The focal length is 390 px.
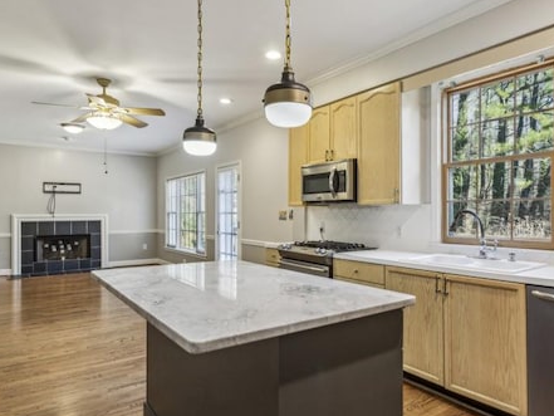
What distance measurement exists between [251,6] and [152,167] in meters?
7.24

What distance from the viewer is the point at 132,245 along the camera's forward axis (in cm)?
927

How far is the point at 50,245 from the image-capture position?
330 inches

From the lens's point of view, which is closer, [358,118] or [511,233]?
[511,233]

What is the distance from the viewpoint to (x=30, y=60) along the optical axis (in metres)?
3.82

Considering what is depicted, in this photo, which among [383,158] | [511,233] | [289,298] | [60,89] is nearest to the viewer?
[289,298]

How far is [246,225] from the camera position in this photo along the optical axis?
5.73 metres

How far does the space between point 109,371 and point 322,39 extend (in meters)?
3.27

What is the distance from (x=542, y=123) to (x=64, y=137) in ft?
25.3

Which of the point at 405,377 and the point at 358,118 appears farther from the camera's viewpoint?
the point at 358,118

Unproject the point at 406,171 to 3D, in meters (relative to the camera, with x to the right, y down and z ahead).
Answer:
(1.10, -0.31, 3.22)

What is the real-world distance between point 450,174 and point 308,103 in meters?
1.97

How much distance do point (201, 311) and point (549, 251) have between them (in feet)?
7.72

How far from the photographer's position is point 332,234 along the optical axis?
14.0 feet

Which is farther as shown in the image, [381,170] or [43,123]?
[43,123]

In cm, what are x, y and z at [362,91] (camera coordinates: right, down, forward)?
(81, -109, 362)

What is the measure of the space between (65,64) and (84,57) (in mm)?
312

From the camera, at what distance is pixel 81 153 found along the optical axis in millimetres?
8670

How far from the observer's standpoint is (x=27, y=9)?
2895mm

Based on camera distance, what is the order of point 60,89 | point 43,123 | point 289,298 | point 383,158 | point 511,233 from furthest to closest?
point 43,123, point 60,89, point 383,158, point 511,233, point 289,298

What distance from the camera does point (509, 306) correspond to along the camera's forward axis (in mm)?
2157

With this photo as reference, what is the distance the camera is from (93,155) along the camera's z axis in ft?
28.8

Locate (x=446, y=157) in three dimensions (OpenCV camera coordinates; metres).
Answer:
(1.46, -0.43, 3.25)
